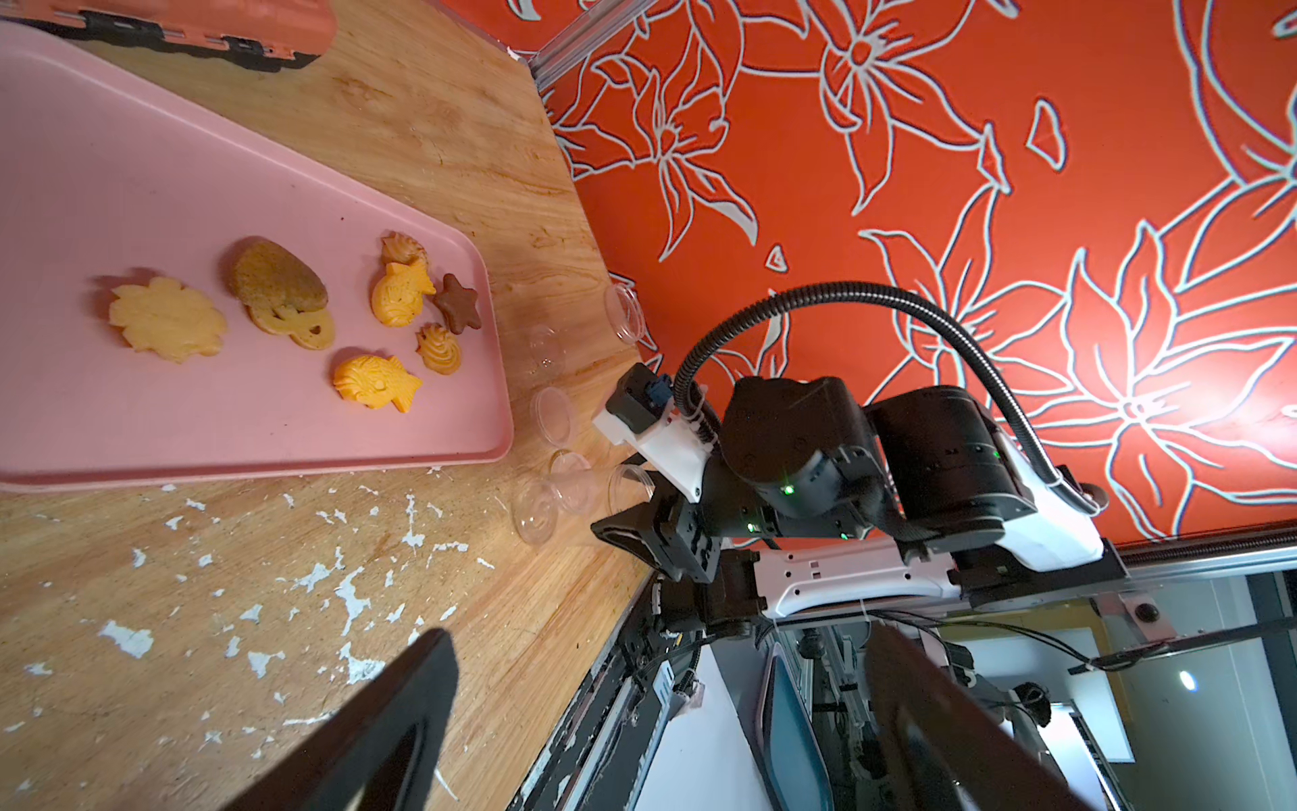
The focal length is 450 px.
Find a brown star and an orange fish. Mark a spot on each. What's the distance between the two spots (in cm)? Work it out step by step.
Brown star: pixel (456, 299), depth ~ 41.2 cm
Orange fish: pixel (371, 381), depth ~ 32.2 cm
Gap in the image plane ~ 7.5 cm
Depth gap = 41.2 - 32.2 = 9.0 cm
Distance = sqrt(gap in the image plane**2 + depth gap**2) = sqrt(7.5**2 + 9.0**2) = 11.7 cm
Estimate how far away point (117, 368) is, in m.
0.224
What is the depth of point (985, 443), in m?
0.273
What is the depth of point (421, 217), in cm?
41.6
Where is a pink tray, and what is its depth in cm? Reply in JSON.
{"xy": [137, 184], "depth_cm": 25.2}
